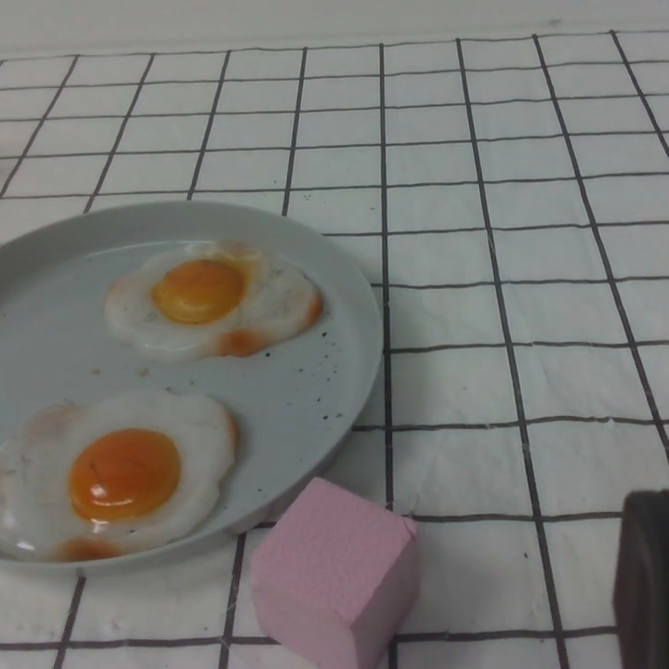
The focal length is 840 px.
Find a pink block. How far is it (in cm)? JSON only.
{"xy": [333, 570], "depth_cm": 22.4}
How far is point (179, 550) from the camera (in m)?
0.255
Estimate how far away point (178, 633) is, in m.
0.249
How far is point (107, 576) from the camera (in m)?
0.264
